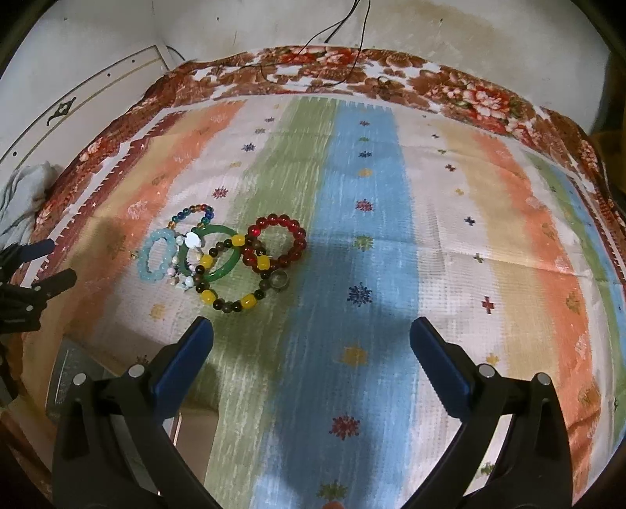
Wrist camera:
A straight line from the floral blanket at (485, 98) to the striped cloth at (363, 274) would be 78 cm long.
The picture puts the striped cloth at (363, 274) at a depth of 23 cm.
The camera depth at the spot at pixel (243, 94) is 53 cm.
The distance from the camera to the floral blanket at (485, 98) comes out to 50 cm.
Measured from the camera, the spot at pixel (472, 243) is 25 cm away.
Along the camera's viewing axis, the spot at pixel (412, 443) is 13 cm out.
From the camera, the spot at pixel (243, 183) is more distant than the spot at pixel (258, 446) by 17 cm.
